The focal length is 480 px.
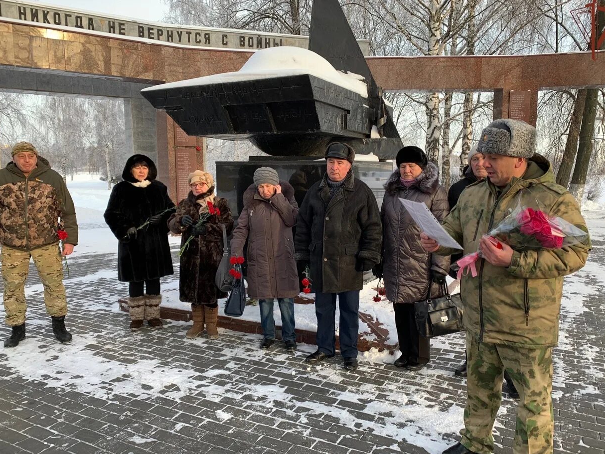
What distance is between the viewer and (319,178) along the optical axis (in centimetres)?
527

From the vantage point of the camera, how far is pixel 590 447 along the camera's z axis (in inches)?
107

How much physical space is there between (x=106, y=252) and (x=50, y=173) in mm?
6230

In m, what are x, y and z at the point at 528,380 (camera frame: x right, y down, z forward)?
(1.07, 0.73, 2.26)

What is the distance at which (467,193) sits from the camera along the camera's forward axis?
2.58 m

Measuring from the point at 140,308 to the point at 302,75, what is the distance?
114 inches

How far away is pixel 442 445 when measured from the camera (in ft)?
9.07

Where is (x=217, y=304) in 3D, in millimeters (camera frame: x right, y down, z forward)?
(-849, 769, 4740)

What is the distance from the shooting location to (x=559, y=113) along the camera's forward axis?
1811 cm

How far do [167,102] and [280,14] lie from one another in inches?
593

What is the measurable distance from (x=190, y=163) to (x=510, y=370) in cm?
1135

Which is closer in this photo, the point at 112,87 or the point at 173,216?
the point at 173,216

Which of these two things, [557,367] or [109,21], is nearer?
[557,367]

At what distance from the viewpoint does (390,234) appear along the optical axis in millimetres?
3839

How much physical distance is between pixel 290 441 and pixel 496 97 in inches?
504

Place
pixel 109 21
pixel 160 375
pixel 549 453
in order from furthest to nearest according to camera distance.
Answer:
1. pixel 109 21
2. pixel 160 375
3. pixel 549 453

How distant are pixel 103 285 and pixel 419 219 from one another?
590cm

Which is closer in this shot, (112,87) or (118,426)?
(118,426)

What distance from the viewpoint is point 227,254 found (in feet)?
14.5

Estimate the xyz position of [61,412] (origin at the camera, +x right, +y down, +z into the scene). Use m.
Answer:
(-1.64, 1.26, 3.22)

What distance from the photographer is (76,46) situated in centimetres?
1101

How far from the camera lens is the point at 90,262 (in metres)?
9.11

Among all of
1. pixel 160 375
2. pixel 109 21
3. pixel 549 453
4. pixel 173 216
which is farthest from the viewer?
pixel 109 21
